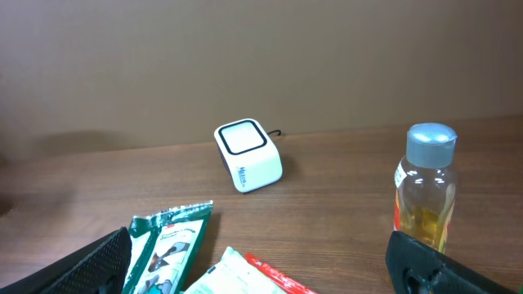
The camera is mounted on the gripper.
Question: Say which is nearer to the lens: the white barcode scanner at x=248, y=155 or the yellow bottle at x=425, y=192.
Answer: the yellow bottle

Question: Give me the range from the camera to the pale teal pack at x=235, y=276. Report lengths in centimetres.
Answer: approximately 27.4 centimetres

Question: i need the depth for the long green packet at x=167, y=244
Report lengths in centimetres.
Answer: approximately 33.1 centimetres

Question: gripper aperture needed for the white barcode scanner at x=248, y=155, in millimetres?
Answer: approximately 92 millimetres

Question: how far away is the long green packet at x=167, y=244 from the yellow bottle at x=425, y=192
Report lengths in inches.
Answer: approximately 11.3 inches

